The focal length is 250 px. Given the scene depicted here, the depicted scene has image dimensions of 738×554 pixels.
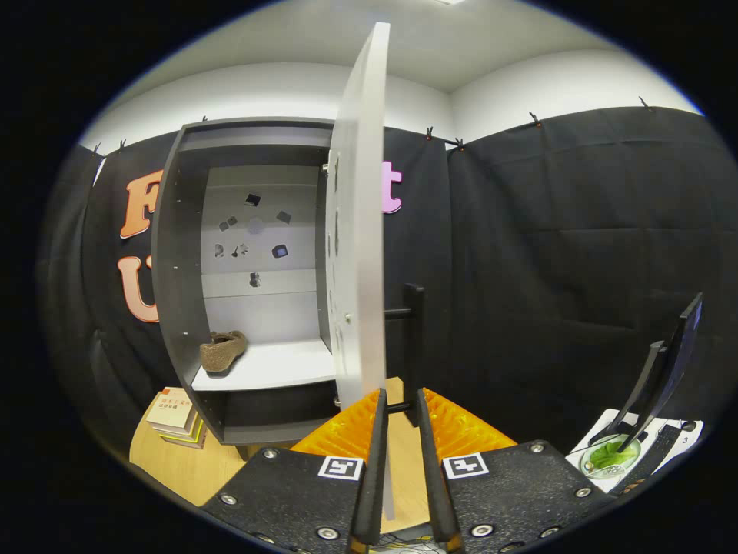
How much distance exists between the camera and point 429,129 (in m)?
1.03

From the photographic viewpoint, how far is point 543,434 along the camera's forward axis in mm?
669

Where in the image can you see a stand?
(639, 388)

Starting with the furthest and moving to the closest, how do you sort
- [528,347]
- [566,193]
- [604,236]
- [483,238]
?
[483,238], [528,347], [566,193], [604,236]

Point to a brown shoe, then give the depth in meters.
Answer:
[222,350], 0.432 meters

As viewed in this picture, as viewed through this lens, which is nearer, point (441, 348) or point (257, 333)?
point (257, 333)

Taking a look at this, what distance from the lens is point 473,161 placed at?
102.0cm

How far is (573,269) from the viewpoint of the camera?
2.182ft

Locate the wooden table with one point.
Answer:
(177, 462)

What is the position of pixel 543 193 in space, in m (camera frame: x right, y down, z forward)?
(0.652, -0.381, 0.748)

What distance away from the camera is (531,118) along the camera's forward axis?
762 millimetres

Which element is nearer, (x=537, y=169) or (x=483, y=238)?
(x=537, y=169)

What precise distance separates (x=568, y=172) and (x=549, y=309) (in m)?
0.61

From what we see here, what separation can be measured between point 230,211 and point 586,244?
113.4 centimetres

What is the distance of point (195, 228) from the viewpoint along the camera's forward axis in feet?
1.75

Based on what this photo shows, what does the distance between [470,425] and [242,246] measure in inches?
28.24

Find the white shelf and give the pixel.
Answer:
[284,365]

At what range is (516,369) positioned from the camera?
2.797 feet

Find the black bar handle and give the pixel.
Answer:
[413,322]

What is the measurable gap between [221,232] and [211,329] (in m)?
0.32

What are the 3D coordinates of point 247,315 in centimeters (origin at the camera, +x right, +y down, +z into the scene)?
(-35.4, 12.3, 66.1)

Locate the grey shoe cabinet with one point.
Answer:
(170,253)

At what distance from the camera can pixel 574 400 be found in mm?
591
